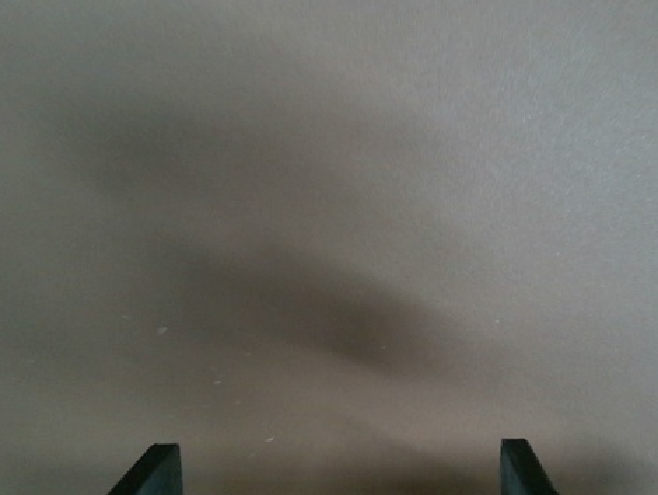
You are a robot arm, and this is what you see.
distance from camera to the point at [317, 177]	198 millimeters.
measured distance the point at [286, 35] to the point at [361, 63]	27 millimeters.
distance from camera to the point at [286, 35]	187 millimeters.
